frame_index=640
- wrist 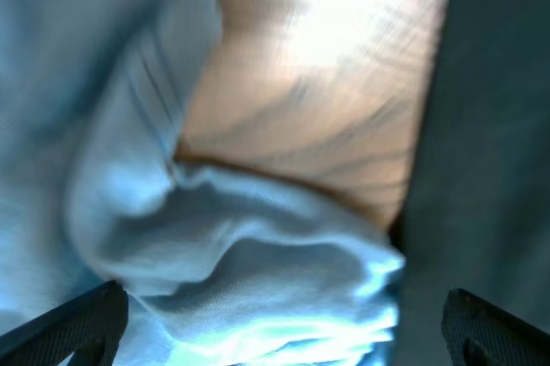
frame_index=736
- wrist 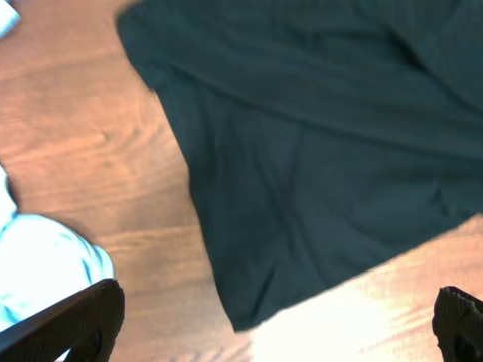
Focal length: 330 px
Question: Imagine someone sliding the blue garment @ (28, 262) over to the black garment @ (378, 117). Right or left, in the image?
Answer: Right.

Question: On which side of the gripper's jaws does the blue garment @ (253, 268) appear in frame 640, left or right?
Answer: Left.

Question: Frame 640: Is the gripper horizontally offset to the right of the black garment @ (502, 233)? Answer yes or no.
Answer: No.

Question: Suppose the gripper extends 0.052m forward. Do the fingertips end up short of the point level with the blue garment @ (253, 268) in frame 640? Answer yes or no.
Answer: No.

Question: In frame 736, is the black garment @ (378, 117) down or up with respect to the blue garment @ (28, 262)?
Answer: Up.

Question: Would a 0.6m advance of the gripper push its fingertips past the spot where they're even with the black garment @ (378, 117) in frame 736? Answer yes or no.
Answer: Yes.

